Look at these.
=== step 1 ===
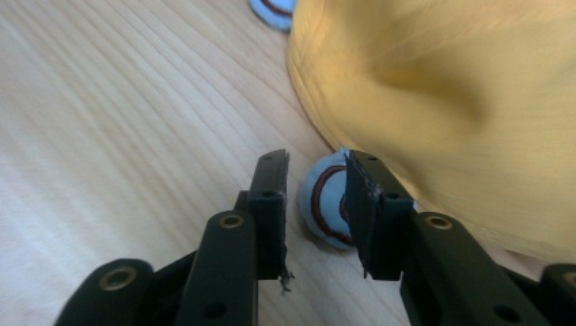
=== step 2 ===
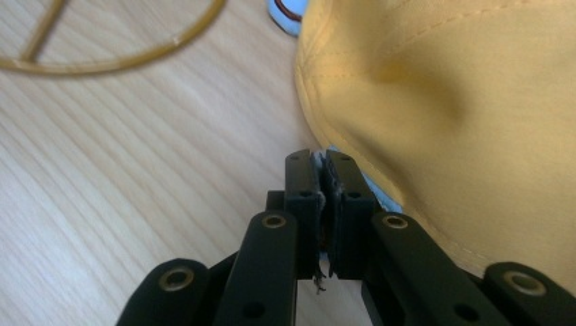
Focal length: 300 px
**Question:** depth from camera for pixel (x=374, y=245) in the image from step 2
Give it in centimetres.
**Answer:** 7.0cm, roughly.

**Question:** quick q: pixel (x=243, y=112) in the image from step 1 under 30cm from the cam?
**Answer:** yes

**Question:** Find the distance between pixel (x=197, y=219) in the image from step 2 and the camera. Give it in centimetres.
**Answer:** 12.6cm.

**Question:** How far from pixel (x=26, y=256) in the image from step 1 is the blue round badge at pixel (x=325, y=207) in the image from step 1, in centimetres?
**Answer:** 10.5cm or so.

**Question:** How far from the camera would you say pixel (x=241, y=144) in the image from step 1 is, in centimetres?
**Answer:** 13.8cm or so.

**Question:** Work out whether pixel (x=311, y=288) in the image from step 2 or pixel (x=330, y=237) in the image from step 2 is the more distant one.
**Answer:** Pixel (x=311, y=288) in the image from step 2 lies farther out.

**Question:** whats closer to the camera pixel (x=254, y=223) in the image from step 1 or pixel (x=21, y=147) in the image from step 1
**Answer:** Pixel (x=254, y=223) in the image from step 1 is nearer the lens.

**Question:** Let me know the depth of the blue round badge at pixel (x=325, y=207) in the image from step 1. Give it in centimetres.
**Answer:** It's 10.5cm away.

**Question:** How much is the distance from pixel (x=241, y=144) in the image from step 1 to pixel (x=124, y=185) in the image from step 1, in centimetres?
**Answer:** About 5.1cm, straight-line.

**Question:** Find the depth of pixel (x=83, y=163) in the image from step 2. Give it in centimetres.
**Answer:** Its depth is about 12.6cm.

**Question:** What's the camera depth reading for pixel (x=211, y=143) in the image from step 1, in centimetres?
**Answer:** Roughly 13.4cm from the viewpoint.

